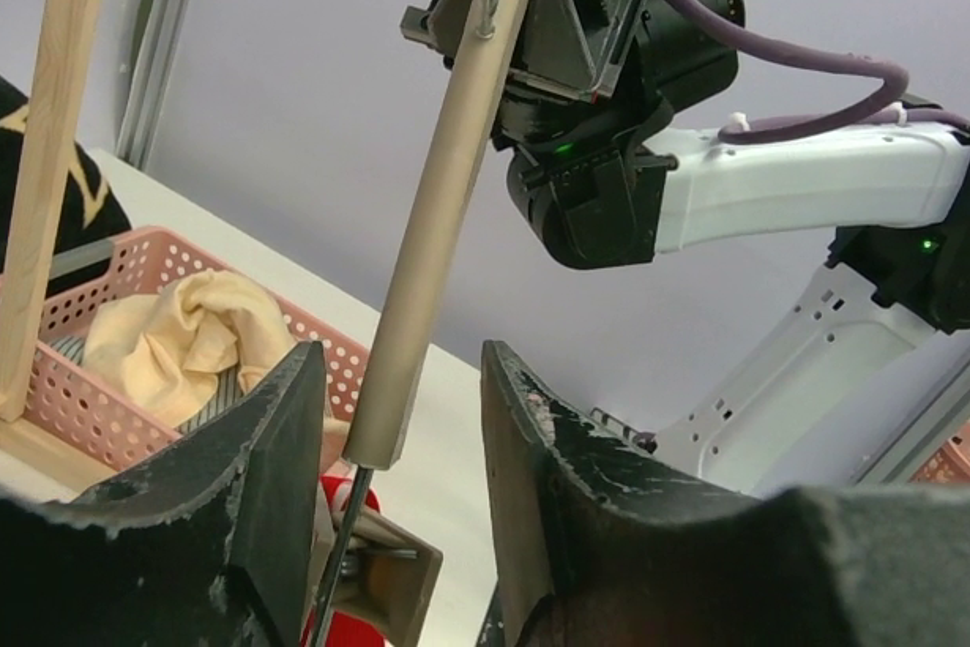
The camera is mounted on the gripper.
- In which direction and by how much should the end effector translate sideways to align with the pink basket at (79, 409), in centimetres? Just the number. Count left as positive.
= +22.9
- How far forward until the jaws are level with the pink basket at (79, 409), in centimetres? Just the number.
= 14.6
